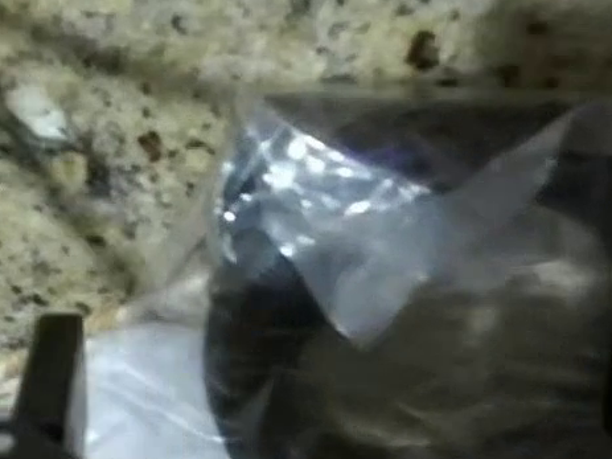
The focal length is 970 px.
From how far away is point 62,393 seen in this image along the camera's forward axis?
0.13 m

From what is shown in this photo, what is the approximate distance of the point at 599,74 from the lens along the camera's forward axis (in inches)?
9.34

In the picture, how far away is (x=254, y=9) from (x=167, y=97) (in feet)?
0.09

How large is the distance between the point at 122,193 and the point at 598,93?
0.11 m

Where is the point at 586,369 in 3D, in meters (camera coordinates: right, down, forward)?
(0.049, 0.025, 0.181)

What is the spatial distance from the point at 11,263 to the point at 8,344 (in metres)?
0.03

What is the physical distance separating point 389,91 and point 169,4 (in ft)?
0.18

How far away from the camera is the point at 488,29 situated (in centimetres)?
22.4

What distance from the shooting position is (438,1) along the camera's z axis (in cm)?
21.7

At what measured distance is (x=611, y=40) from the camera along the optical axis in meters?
0.23

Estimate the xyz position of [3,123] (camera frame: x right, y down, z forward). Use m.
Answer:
(-0.068, -0.024, 0.212)

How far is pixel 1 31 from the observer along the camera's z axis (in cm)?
20.0

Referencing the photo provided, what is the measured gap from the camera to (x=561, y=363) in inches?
7.15

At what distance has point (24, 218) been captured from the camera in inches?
8.91

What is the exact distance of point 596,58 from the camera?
0.770 feet

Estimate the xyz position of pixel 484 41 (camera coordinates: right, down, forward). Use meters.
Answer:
(0.039, -0.042, 0.225)

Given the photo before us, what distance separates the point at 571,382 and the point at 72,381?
3.74 inches
